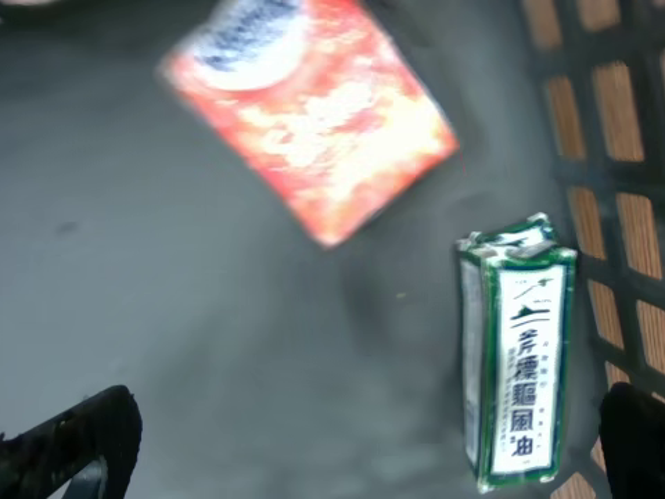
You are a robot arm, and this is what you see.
**Question:** Which image direction, right or left, takes a centred tool away from the green-and-white box at (517,352)?
**Answer:** left

**Question:** Starting from the centre of the picture, which direction leads toward the green-and-white box at (517,352), left or right?
**Answer:** right

